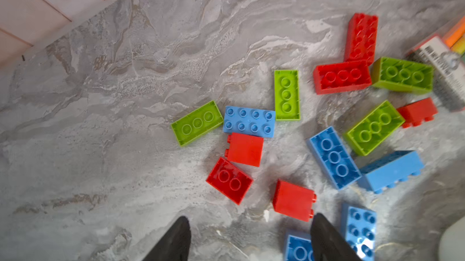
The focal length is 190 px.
Which would be the incorrect pick if the instruction was 'take the one on the right in this view', the blue brick at pixel x=247, y=121 or the blue lego at pixel x=327, y=147?
The blue brick.
If the blue brick at pixel x=247, y=121 were nudged slightly to the right from the camera's view, would the blue brick at pixel x=247, y=121 and the blue lego at pixel x=327, y=147 end up closer together or further apart?
Closer together.
